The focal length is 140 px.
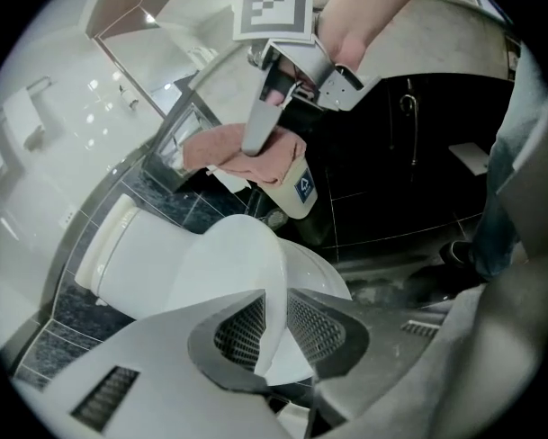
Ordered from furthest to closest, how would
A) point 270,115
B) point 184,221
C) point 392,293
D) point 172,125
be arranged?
point 184,221 → point 392,293 → point 172,125 → point 270,115

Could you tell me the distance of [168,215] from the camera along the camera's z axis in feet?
2.044

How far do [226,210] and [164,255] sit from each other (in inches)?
23.99

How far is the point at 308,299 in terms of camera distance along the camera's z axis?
87 mm

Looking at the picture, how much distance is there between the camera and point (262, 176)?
6.56 inches

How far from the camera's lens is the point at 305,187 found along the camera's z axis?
0.708 metres

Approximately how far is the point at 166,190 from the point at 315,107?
2.613 ft

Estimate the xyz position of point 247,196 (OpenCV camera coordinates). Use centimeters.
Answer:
(-24.6, -20.9, 121.9)

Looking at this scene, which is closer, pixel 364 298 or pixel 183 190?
pixel 364 298

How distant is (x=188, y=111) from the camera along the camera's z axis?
0.306 meters

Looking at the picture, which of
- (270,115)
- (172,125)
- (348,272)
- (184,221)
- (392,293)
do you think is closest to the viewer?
(270,115)

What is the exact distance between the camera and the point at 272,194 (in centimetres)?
70.5

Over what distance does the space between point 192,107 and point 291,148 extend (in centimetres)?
38.4

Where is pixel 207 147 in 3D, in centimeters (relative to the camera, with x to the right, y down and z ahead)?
(-8.2, -8.9, 14.6)

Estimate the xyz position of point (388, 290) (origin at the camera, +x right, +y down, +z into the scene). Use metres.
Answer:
(0.445, 0.276, 0.403)

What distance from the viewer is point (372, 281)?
1.494ft

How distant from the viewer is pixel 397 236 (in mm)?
485

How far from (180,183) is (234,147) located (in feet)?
1.923

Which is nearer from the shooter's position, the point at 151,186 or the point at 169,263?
the point at 169,263

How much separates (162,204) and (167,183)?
0.369 feet

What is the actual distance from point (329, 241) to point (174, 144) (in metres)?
0.804

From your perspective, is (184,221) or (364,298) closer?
(364,298)

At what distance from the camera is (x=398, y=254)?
1.473 feet
